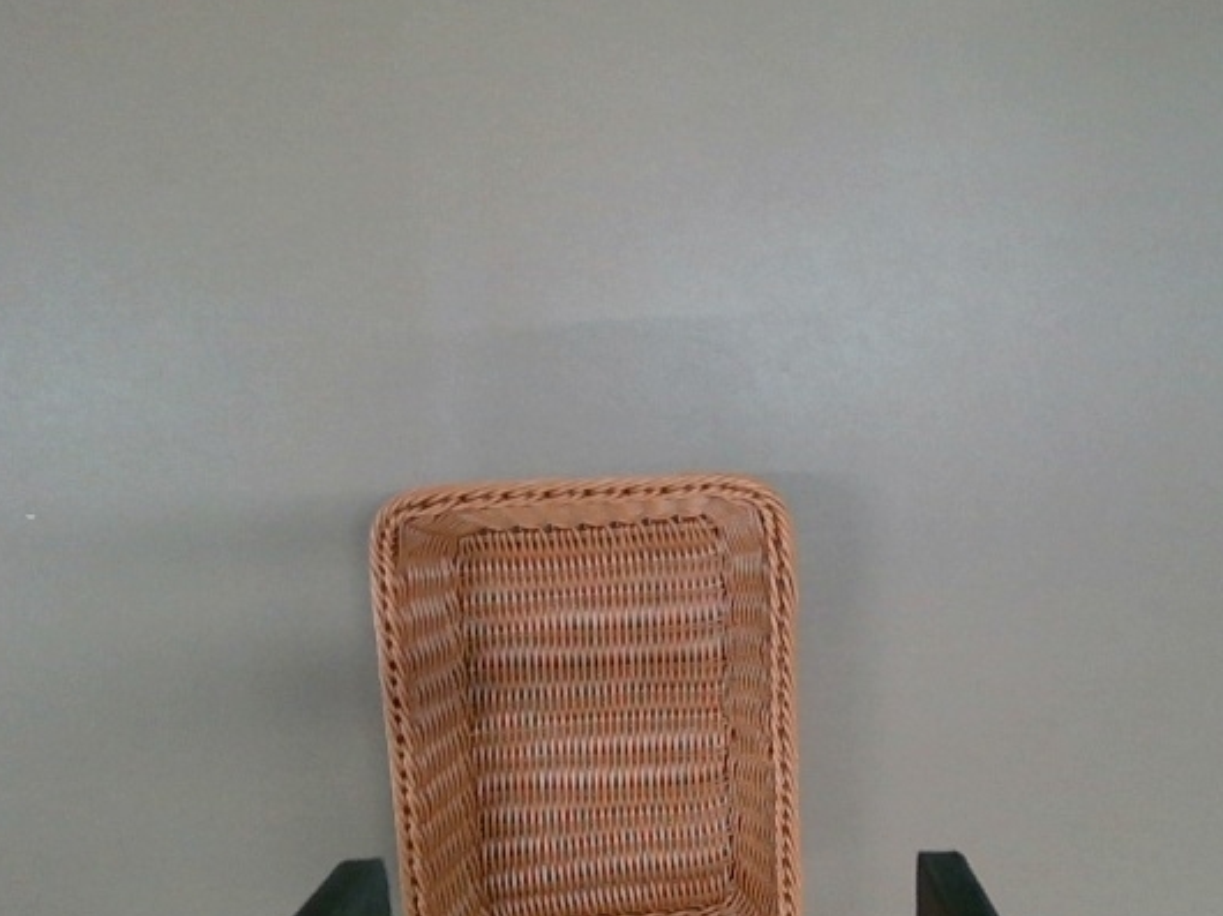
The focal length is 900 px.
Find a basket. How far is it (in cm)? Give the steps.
Position in the image: (587, 635)
Edge pixels: (390, 758), (795, 738)
Apparent span = √((795 − 390)² + (758 − 738)²) = 405 px
True span ≈ 24.3 cm
Distance = focal length × true span / apparent span = 900 × 24.3 / 405 = 54.0 cm
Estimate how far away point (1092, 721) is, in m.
0.605
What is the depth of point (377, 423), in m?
0.552
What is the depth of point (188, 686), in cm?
57.0
